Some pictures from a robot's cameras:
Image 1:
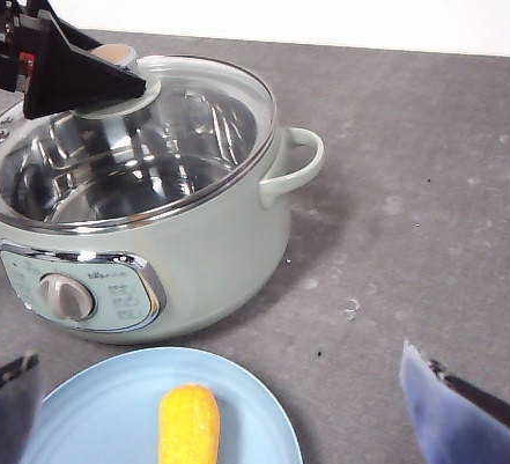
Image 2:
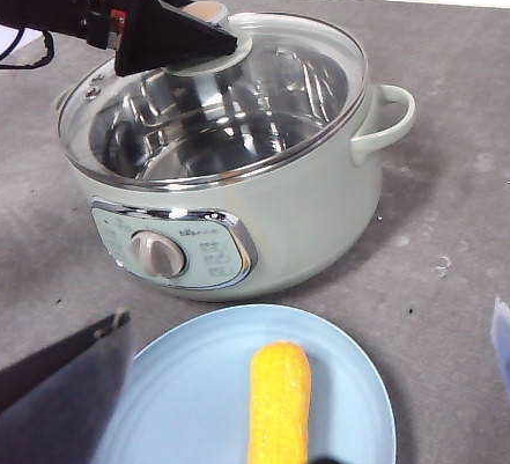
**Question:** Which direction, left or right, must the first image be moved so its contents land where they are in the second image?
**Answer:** right

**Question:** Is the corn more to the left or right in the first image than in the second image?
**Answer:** left

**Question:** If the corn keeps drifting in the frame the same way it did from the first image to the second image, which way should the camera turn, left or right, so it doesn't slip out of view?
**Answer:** right

